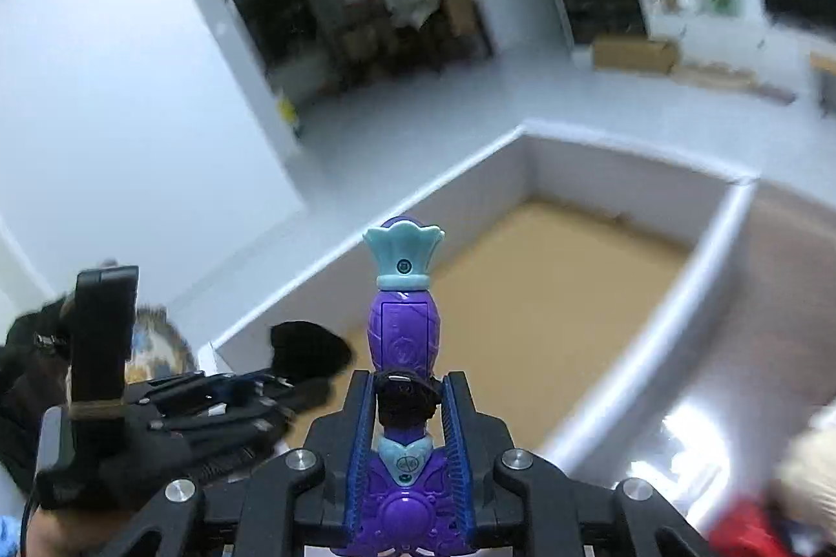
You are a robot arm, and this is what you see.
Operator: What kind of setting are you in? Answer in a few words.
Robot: Indoors, in a room with a shiny floor
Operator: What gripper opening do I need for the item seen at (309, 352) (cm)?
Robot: 3.5
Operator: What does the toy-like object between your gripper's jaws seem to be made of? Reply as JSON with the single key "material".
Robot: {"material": "plastic"}
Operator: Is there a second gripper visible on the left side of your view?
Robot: Yes, another black gripper can be seen on the left.
